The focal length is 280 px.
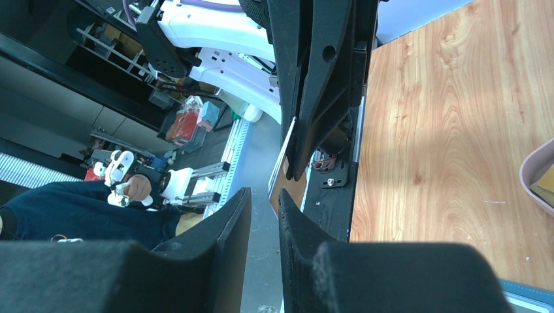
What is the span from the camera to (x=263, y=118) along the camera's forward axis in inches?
36.60

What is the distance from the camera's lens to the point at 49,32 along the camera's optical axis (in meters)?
3.938

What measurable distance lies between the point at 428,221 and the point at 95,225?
97.1 centimetres

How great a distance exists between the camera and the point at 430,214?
40.6 centimetres

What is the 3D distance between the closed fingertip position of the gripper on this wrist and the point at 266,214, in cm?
56.0

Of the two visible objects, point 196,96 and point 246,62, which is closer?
point 246,62

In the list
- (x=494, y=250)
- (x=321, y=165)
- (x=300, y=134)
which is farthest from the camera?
(x=321, y=165)

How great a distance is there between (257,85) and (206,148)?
3187 millimetres

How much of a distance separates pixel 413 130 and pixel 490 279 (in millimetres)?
510

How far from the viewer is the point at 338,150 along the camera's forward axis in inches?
22.59

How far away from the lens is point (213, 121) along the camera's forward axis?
142.75 inches

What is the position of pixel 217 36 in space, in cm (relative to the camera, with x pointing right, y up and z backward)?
(-6.9, 14.6, -34.4)

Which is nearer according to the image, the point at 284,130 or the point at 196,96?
the point at 284,130

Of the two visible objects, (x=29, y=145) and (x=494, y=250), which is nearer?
(x=494, y=250)

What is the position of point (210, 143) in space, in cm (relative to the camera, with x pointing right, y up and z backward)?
(-80.3, 13.9, -351.5)

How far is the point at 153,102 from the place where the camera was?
14.319 ft

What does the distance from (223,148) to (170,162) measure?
5.322 ft

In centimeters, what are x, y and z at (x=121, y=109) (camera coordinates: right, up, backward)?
(-213.4, 64.0, -391.0)

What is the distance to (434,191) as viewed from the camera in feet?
1.369

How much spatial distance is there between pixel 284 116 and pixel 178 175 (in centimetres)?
104.4

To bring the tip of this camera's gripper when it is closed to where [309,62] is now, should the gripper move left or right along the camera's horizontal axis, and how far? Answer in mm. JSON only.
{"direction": "right", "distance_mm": 28}

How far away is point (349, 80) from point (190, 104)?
3.794 meters

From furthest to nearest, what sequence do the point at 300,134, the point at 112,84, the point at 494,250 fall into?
the point at 112,84, the point at 494,250, the point at 300,134

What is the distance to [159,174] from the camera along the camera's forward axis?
3.543ft

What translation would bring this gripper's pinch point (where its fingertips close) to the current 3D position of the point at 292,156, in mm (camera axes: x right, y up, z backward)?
(18, 18, -33)

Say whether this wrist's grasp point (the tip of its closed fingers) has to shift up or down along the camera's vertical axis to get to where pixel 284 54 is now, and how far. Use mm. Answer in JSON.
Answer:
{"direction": "up", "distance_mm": 82}

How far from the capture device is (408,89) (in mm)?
534
